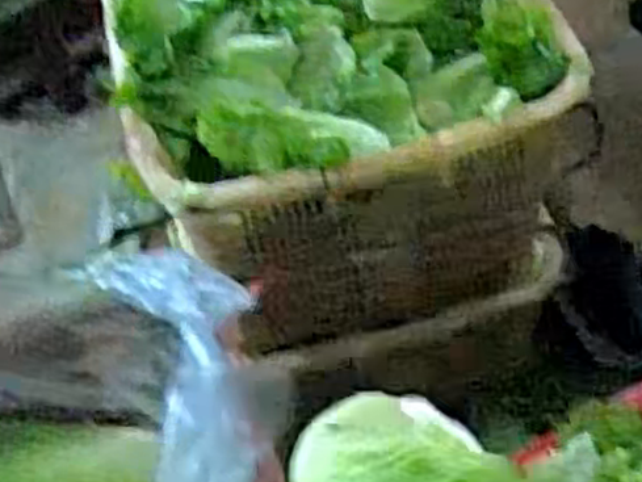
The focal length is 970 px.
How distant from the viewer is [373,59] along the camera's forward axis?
3.245 ft

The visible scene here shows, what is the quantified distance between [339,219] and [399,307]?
14.8cm

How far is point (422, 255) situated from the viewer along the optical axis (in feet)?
3.819

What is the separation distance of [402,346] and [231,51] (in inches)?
16.82

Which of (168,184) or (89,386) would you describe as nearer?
(89,386)

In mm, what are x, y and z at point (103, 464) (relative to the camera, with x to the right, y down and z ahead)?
(-172, 175, 790)

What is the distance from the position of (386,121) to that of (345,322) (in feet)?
0.975

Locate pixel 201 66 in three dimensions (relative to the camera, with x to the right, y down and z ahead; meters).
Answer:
(-0.127, -0.187, 1.030)

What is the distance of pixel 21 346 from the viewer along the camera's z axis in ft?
2.495

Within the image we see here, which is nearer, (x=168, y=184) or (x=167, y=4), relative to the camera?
(x=168, y=184)

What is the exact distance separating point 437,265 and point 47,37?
1064mm

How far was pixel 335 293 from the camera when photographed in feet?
3.787

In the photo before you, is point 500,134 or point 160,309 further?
point 500,134

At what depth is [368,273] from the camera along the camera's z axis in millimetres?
1155

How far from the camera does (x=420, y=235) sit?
1154 millimetres

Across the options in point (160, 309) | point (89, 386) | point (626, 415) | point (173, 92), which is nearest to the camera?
point (160, 309)

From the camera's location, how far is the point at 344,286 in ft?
3.781

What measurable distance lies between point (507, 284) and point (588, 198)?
0.475 m

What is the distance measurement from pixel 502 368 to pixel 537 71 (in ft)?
1.396

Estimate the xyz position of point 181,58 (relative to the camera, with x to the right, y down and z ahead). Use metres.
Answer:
(-0.148, -0.195, 1.028)

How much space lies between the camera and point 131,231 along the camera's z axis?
181.3cm

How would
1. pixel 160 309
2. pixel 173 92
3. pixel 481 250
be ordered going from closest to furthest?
pixel 160 309 → pixel 173 92 → pixel 481 250

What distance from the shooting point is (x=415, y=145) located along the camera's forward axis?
37.06 inches
